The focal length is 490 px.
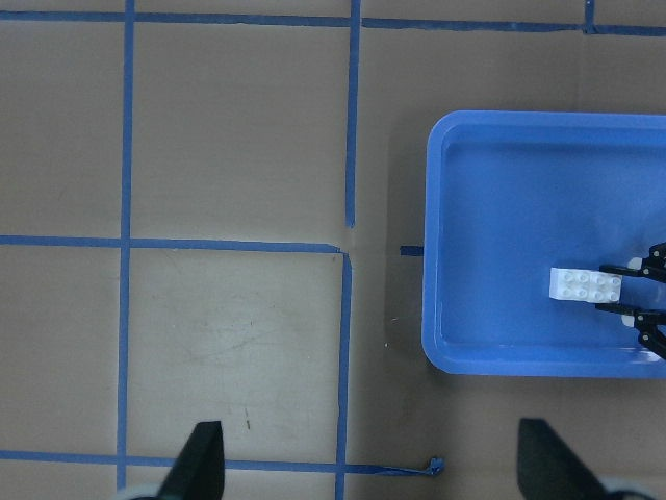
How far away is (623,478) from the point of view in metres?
0.538

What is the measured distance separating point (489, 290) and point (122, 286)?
0.394m

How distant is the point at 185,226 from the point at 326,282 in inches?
6.30

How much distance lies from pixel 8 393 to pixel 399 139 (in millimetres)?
510

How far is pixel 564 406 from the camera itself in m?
0.534

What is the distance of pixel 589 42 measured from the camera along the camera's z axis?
486 mm

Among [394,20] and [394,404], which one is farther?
[394,404]

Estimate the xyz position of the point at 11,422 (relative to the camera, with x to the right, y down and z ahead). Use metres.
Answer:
(-0.369, 0.195, 0.542)

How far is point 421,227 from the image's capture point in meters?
0.512

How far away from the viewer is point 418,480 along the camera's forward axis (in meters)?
0.537

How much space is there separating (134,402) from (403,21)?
493 millimetres

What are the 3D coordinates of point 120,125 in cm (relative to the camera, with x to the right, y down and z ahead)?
(-22.8, -12.7, 50.2)

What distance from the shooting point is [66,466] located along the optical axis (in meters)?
0.542

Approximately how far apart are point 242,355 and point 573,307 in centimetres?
35.5

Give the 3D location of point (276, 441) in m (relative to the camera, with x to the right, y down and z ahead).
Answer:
(-0.072, 0.212, 0.536)

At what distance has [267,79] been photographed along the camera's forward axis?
1.626 ft

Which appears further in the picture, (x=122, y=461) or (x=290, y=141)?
(x=122, y=461)

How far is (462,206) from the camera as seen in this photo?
1.669 ft

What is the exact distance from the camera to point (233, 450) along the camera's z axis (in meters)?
0.538

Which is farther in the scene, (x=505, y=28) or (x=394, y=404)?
(x=394, y=404)

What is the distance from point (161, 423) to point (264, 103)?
0.364 metres
